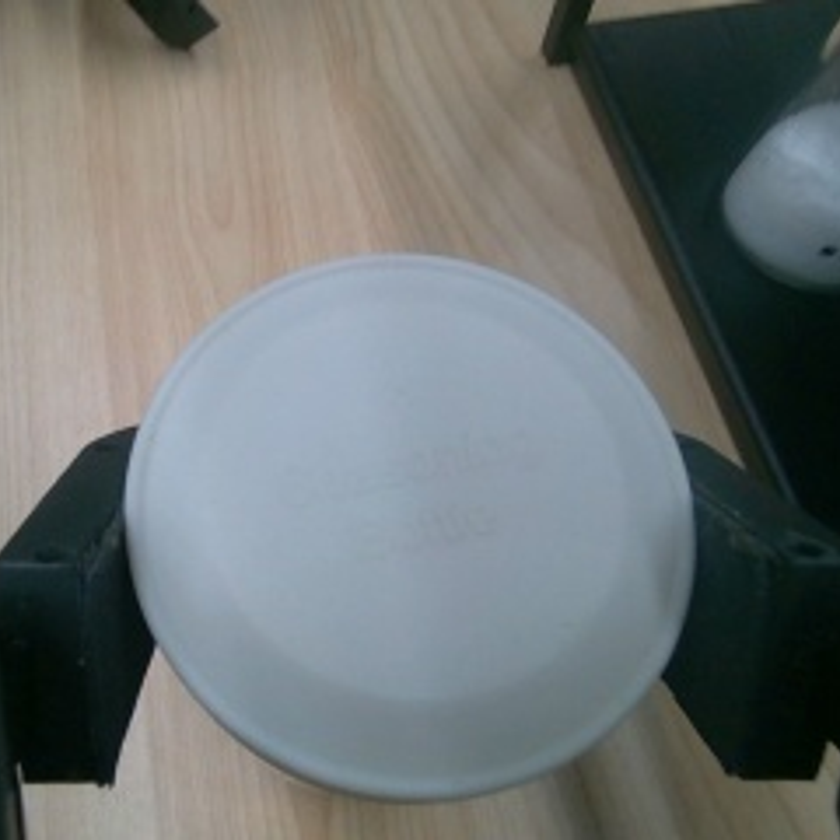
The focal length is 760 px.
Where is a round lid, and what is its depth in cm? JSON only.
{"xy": [411, 498], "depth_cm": 7.8}
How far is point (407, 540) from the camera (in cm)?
7.6
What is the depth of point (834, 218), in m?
0.224
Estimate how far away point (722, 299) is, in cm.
25.3
